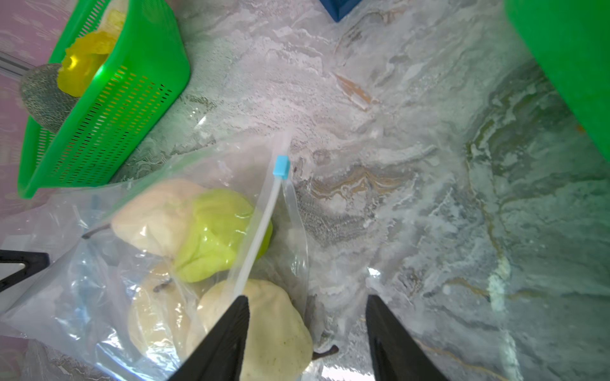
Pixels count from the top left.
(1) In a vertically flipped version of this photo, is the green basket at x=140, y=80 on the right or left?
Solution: Left.
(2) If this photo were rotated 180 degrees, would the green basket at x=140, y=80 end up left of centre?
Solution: No.
